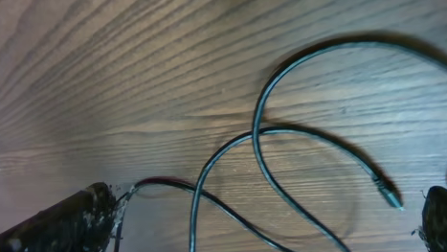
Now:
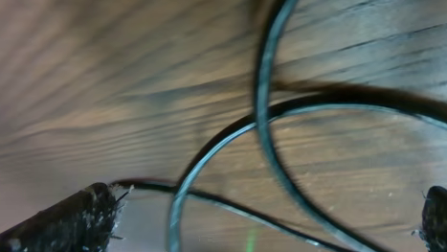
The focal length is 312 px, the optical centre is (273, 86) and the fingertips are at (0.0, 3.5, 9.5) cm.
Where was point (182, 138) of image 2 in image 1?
[206, 146]
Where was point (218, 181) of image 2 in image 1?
[218, 183]
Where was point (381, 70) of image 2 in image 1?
[311, 117]
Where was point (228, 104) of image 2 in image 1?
[238, 127]
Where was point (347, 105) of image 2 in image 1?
[296, 133]
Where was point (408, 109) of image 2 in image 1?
[324, 138]
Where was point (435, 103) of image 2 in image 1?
[336, 138]
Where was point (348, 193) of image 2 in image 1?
[300, 198]
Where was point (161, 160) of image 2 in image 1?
[186, 162]
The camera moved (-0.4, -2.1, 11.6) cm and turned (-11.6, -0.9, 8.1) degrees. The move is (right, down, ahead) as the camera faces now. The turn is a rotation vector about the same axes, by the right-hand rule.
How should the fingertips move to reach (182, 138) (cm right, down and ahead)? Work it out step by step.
Match in image 1: (206, 146)
Lens distortion: small
With the camera's turn undone = (206, 146) rotated by (11.6, 0.9, -8.1) degrees = (217, 90)
Shift in y = 90 - 138 = -48 px
Pixels from centre = 90 - 86 = 4 px
Depth = (focal length * move down - pixels from centre * move ahead) / shift = (312 * (-2.1) - 4 * 11.6) / (-48) = (-655.2 - 46.4) / (-48) = -701.6 / (-48) = 14.6 cm
Right of the camera = (x - centre x) * depth / focal length = (182 - 273) * 14.6 / 312 = -4.3 cm
Down from the camera = (y - centre y) * depth / focal length = (138 - 86) * 14.6 / 312 = 2.4 cm
Offset = (right, down, depth) - fingertips = (-4.3, 2.4, 14.6) - (0.0, 3.5, 9.5) = (-4.3, -1.1, 5.1) cm
Would the fingertips close on that exact spot? no
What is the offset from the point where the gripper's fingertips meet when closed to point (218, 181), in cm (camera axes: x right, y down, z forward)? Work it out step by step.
Match in image 1: (218, 183)
Lens distortion: small
With the camera's turn undone = (218, 183) rotated by (11.6, 0.9, -8.1) degrees = (234, 123)
Shift in y = 123 - 181 = -58 px
Pixels from centre = 123 - 86 = 37 px
Depth = (focal length * move down - pixels from centre * move ahead) / shift = (312 * (-2.1) - 37 * 11.6) / (-58) = (-655.2 - 429.2) / (-58) = -1084.4 / (-58) = 18.7 cm
Right of the camera = (x - centre x) * depth / focal length = (218 - 273) * 18.7 / 312 = -3.3 cm
Down from the camera = (y - centre y) * depth / focal length = (181 - 86) * 18.7 / 312 = 5.7 cm
Offset = (right, down, depth) - fingertips = (-3.3, 5.7, 18.7) - (0.0, 3.5, 9.5) = (-3.3, 2.2, 9.2) cm
Would the fingertips close on that exact spot? no
